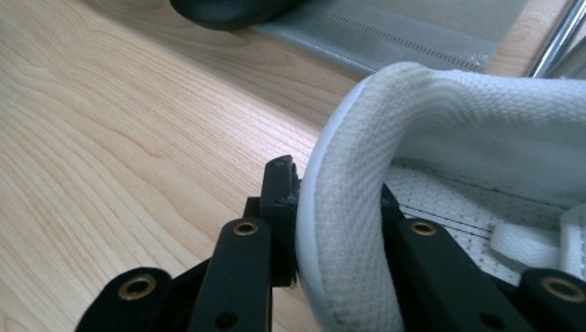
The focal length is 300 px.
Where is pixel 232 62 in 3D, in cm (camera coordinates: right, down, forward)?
(-3.9, -6.8, 19.9)

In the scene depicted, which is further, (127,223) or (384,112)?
(127,223)

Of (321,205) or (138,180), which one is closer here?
(321,205)

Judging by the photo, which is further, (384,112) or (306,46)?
(306,46)

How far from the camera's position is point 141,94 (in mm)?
209

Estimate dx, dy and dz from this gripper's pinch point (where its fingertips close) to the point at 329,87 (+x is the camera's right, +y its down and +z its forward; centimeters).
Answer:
(1.3, -5.2, 6.3)

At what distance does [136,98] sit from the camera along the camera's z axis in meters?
0.209

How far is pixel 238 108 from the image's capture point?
0.186m

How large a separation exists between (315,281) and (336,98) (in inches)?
4.94

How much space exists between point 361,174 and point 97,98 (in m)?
0.223

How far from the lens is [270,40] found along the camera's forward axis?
19.7 centimetres

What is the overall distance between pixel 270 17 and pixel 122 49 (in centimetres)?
12.7

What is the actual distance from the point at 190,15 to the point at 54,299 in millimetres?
185

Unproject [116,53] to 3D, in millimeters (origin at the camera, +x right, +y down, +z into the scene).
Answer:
(-135, -86, 229)

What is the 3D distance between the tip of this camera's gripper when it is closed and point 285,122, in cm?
7.1

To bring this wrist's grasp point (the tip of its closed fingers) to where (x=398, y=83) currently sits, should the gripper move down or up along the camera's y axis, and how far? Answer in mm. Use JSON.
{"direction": "up", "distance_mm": 27}

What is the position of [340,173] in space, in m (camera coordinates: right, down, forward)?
(0.011, 0.002, 0.070)

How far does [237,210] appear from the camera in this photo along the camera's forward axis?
16.4 centimetres

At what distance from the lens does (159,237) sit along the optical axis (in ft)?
0.559

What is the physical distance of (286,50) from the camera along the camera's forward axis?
0.629ft

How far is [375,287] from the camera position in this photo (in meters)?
0.066

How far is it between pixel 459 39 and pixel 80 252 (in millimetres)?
249

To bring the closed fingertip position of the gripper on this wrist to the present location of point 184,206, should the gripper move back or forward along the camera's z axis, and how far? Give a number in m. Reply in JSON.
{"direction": "forward", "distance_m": 0.061}

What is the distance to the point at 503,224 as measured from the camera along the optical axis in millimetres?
111

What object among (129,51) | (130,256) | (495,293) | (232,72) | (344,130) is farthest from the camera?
(129,51)

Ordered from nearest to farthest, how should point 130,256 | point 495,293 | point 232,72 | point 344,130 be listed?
point 495,293 < point 344,130 < point 130,256 < point 232,72
